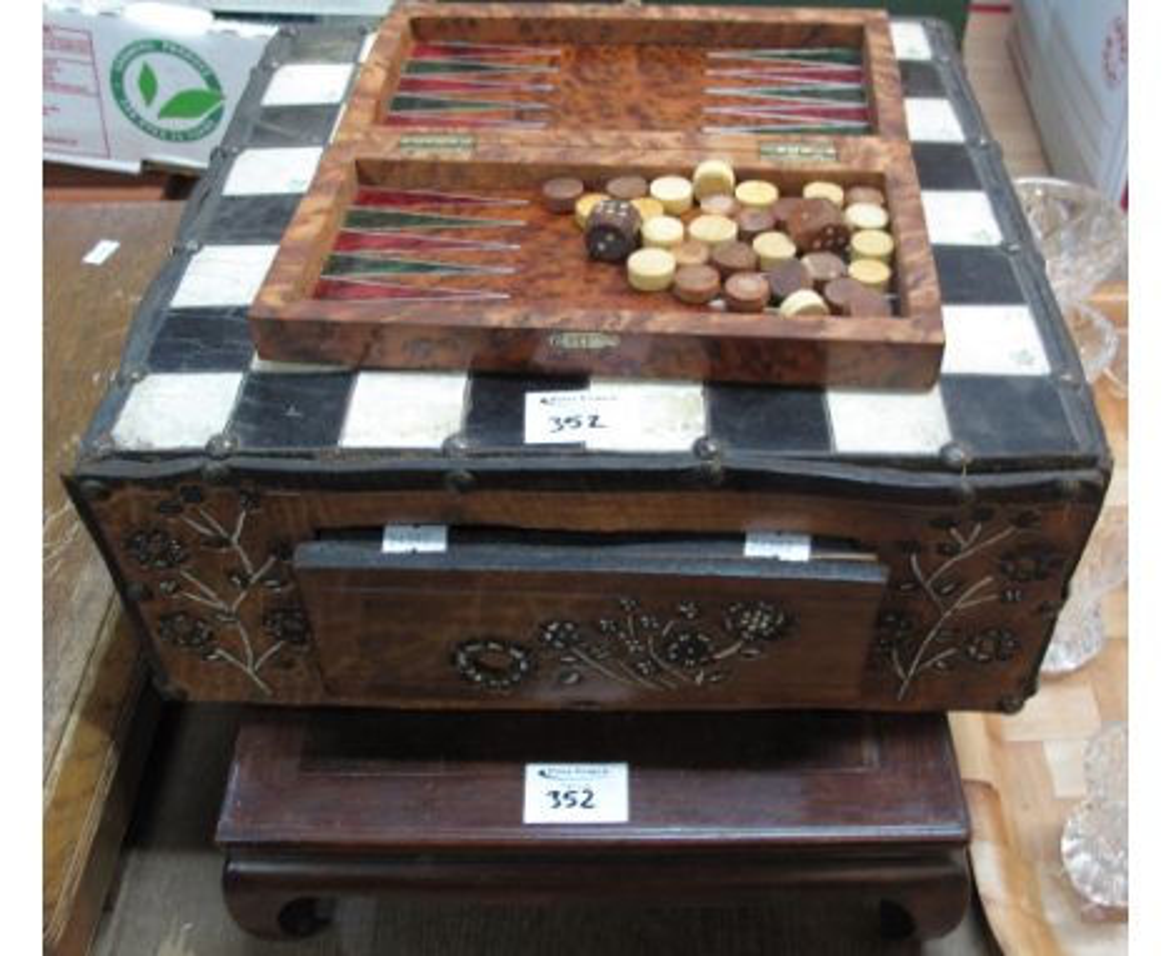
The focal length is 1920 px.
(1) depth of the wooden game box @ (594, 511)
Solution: 81.1 cm.
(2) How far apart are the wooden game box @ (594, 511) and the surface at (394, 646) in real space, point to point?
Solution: 11.4 cm.
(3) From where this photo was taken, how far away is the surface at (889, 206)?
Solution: 88.5 cm.
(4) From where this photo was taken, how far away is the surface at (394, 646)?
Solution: 85.0 cm.
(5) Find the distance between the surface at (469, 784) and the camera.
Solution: 90.0 cm.
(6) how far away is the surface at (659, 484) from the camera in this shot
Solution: 79.6 cm.
